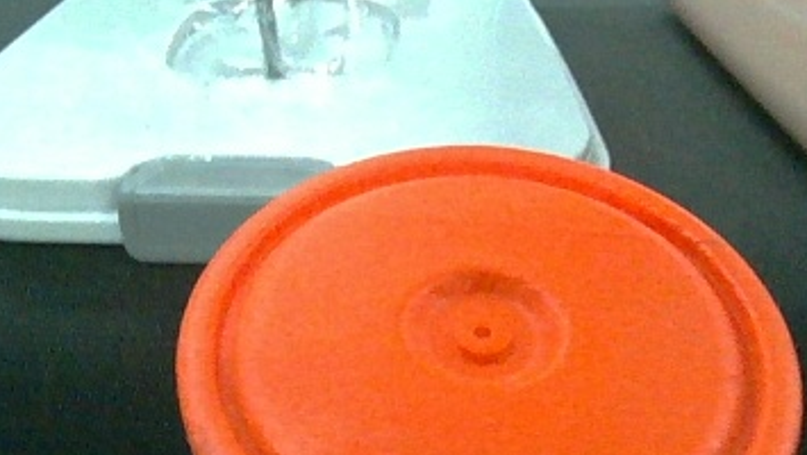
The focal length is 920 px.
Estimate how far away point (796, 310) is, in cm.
25.9
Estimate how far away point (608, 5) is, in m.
0.505
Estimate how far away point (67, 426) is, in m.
0.259
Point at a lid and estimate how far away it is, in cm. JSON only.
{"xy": [487, 362], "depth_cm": 6.7}
